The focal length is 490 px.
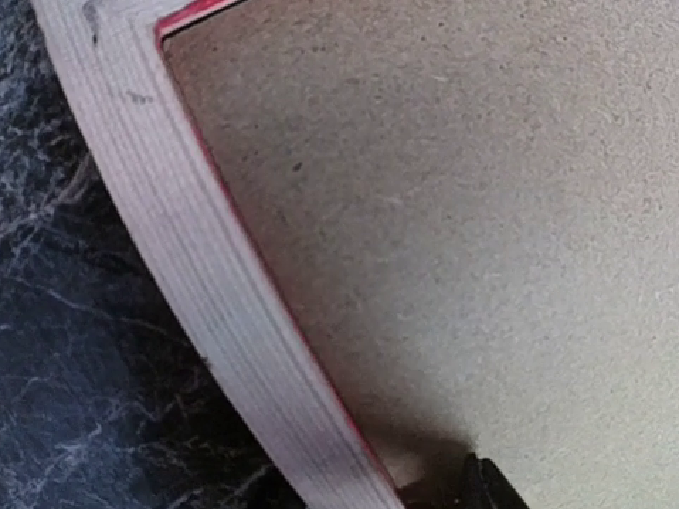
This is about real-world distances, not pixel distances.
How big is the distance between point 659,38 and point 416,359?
0.292 ft

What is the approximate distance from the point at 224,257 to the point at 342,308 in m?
0.028

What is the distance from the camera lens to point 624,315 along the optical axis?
10.0cm

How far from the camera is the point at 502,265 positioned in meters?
0.092

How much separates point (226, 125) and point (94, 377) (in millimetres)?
57

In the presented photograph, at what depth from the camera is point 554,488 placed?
10.8cm

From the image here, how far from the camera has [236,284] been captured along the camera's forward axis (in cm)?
6.9

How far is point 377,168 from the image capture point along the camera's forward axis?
0.082 m

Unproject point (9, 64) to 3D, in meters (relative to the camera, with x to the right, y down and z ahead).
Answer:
(-0.062, -0.034, 0.071)

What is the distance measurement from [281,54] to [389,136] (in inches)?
0.91

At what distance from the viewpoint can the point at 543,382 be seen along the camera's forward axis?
0.100 meters

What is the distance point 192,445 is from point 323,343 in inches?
1.49

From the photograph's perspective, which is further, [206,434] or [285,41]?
[206,434]

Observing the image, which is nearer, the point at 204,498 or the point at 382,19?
the point at 382,19

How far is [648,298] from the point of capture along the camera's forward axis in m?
0.100

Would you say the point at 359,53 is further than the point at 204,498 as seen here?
No

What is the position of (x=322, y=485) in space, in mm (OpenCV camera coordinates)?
(-3, 41, 81)

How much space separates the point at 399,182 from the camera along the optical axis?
0.084 meters

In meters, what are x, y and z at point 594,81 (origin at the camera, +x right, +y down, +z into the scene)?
(0.051, -0.035, 0.085)

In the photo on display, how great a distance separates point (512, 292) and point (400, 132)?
0.130 feet

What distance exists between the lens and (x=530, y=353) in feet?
0.321
